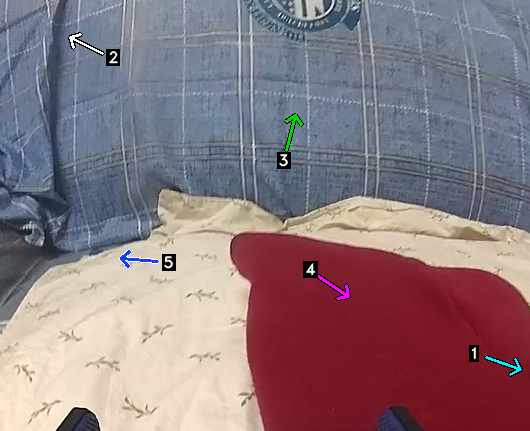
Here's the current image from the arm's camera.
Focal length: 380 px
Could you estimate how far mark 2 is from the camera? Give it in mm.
455
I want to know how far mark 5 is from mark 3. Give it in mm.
260
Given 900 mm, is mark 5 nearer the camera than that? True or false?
True.
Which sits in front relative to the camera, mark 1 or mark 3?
mark 1
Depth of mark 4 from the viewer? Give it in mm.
200
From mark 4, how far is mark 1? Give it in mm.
105
